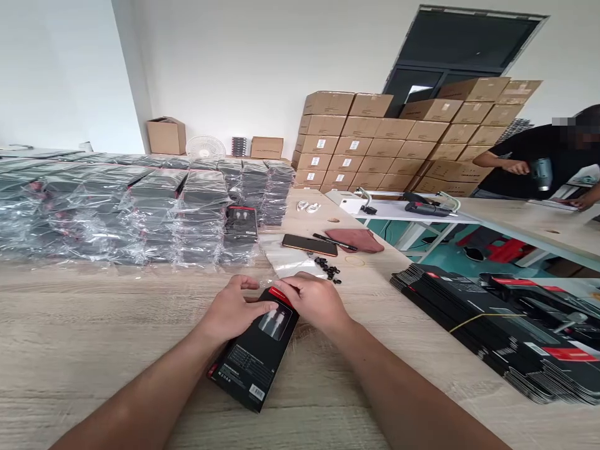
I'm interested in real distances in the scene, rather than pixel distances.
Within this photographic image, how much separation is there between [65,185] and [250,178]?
41.3 centimetres

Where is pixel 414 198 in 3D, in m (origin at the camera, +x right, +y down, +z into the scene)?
(0.596, -0.193, 1.314)

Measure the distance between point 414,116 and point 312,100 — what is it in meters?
1.090

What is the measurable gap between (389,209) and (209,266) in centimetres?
111.2

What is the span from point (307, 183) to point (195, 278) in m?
2.295

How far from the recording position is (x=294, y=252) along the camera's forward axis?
0.582 meters

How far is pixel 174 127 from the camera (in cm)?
165.0

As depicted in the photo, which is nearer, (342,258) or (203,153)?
(342,258)

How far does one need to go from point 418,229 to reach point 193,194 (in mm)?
1683

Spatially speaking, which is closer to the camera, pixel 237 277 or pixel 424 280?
pixel 237 277

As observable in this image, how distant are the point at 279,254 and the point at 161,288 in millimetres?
311

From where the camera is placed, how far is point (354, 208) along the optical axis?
44.30 inches

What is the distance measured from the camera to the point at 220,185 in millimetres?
355

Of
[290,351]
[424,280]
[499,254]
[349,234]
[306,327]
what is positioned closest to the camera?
[290,351]

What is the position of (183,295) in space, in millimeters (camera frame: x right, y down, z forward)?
(-236, 196, 366)

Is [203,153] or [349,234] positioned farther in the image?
[203,153]

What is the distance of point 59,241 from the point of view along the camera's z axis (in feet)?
1.013

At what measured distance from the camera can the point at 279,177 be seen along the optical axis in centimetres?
57.1

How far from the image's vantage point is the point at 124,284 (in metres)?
0.348

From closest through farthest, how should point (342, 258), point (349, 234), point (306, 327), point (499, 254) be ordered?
point (306, 327)
point (342, 258)
point (349, 234)
point (499, 254)

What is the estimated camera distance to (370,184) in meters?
2.830

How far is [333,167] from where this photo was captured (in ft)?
8.048

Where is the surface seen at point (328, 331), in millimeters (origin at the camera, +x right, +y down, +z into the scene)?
(36, 200, 309)
